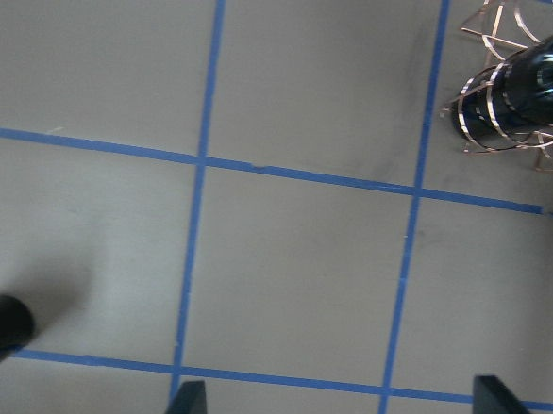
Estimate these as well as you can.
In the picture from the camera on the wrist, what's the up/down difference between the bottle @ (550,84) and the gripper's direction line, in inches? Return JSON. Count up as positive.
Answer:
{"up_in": 6}
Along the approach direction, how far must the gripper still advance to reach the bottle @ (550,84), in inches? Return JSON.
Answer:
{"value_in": 7}
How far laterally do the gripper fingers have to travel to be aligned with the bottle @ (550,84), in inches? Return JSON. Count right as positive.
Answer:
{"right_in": 7}
